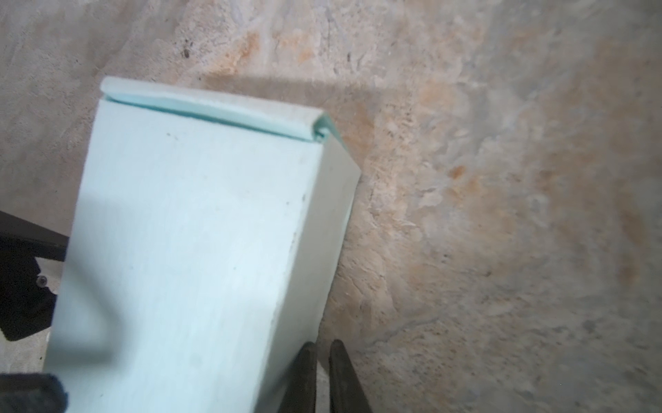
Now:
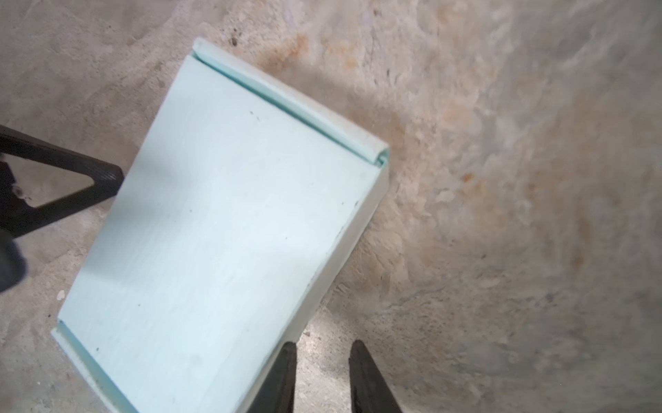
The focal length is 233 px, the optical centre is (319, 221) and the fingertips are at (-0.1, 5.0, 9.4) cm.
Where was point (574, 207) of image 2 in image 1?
[613, 197]
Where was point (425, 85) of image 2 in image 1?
[393, 64]
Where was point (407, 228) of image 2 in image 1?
[387, 243]
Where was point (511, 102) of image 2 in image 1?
[507, 67]
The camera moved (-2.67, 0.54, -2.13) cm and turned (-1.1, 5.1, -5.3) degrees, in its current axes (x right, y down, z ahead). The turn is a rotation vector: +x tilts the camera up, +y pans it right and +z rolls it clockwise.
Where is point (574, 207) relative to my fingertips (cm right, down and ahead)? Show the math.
Match in image 1: (613, 197)
Lens distortion: small
With the camera's turn undone = (613, 197) rotated by (1.1, -5.1, 5.3) degrees = (566, 219)
Shift in y = 219 − 207 = 12 px
Pixels from centre = 219 − 221 = -2 px
Depth = (focal length × move down − pixels from centre × move ahead) ÷ shift = (233 × 0.54 − (-2) × (-2.13)) ÷ 12 = (125.82 − 4.26) ÷ 12 = 121.56 ÷ 12 = 10.1 cm
Right of the camera = (x − centre x) × depth ÷ focal length = (574 − 319) × 10.1 ÷ 233 = 11.1 cm
Down from the camera = (y − centre y) × depth ÷ focal length = (207 − 221) × 10.1 ÷ 233 = -0.6 cm
From the fingertips = (right, down, depth) − fingertips = (11.1, -0.6, 10.1) − (-0.1, 5.0, 9.4) = (11.2, -5.6, 0.7) cm
Between the fingers? no
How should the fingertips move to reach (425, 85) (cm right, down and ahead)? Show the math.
Match in image 1: (393, 64)
Lens distortion: small
With the camera's turn undone = (393, 64) rotated by (1.1, -5.1, 5.3) degrees = (386, 68)
Shift in x = 386 − 425 = -39 px
Pixels from centre = 386 − 319 = 67 px
Depth = (focal length × move right − pixels from centre × move ahead) ÷ shift = (233 × (-2.67) − 67 × (-2.13)) ÷ (-39) = (-622.11 − (-142.71)) ÷ (-39) = -479.4 ÷ (-39) = 12.3 cm
Right of the camera ≈ 5.6 cm
Down from the camera ≈ -6.8 cm
From the fingertips = (right, down, depth) − fingertips = (5.6, -6.8, 12.3) − (-0.1, 5.0, 9.4) = (5.7, -11.8, 2.9) cm
Between the fingers? no
